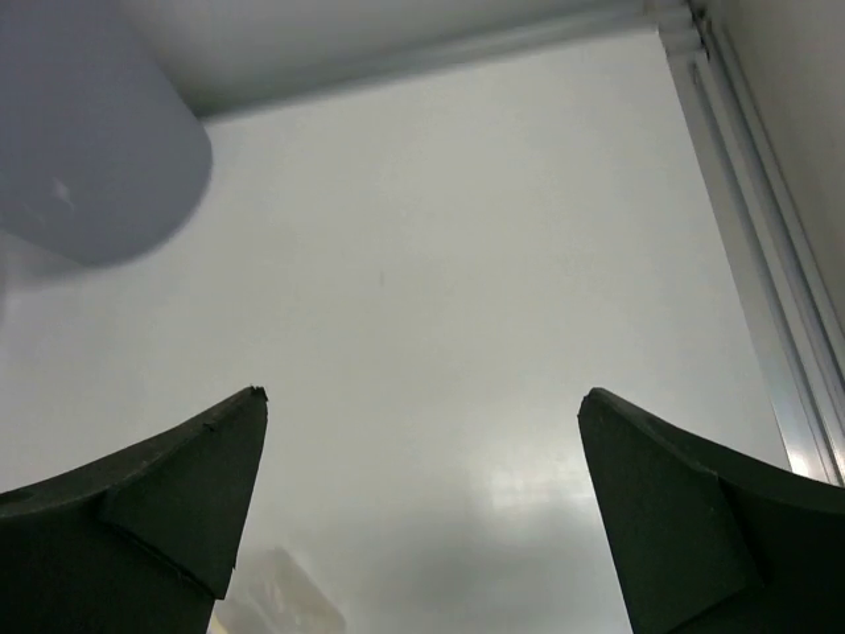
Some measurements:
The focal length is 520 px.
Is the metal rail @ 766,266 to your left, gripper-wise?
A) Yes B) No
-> B)
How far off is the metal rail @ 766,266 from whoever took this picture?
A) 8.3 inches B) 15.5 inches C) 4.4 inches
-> B)
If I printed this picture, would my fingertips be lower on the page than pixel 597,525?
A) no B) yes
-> A)
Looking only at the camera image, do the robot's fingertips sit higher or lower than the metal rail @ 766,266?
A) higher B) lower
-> B)
